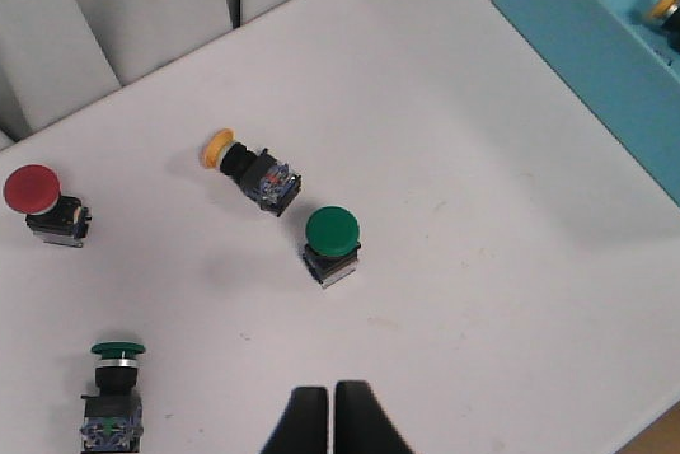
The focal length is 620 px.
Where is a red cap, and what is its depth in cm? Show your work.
Pixel: (32, 192)
Opposite edges: (31, 164), (31, 214)
Size in pixels = 214 − 164 = 50 px
Physical size ≈ 3.7 cm
Depth = focal length × physical size ÷ size in pixels = 620 × 3.7 ÷ 50 = 45.9 cm
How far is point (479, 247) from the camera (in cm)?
52.5
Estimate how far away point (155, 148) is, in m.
0.548
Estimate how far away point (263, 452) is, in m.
0.089
